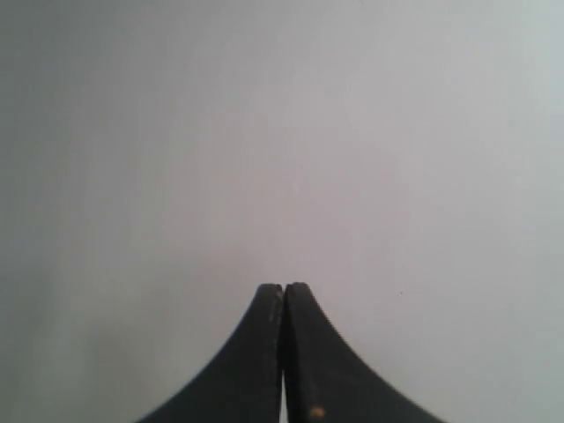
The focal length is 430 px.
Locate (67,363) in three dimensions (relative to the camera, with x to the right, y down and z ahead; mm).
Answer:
(-349, 278, 718)

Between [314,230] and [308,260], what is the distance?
0.047 meters

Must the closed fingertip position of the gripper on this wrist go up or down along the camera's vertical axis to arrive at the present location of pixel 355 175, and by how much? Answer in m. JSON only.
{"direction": "up", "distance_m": 0.062}

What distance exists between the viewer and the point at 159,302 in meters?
0.706

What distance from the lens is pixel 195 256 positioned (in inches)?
27.81

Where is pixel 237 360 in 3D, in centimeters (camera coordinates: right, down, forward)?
(-0.8, 3.0, 7.8)

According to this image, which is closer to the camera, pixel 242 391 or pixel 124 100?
pixel 242 391

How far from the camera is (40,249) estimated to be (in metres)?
0.746

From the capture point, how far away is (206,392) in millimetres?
68

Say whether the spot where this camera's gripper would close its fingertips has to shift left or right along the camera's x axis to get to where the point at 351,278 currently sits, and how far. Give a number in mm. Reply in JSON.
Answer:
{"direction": "right", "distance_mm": 106}

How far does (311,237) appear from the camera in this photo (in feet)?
2.227

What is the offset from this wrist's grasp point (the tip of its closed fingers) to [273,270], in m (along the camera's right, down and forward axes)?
(-0.012, 0.088, 0.565)

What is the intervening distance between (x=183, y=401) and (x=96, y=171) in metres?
0.740

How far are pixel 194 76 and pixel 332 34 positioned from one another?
0.768ft

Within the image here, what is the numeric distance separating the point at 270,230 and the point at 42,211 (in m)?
0.398

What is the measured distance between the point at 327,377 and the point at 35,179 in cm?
81.0

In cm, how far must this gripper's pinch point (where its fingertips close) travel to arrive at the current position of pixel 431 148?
58.3

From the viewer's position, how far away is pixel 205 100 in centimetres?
71.8

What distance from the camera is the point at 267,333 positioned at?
89 mm

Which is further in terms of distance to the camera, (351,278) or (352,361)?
(351,278)

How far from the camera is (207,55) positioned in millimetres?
720

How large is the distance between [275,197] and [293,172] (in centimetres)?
4.9

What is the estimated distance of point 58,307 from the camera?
73.0 centimetres

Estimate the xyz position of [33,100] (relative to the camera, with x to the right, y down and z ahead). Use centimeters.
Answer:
(-43.3, -16.4, 76.7)
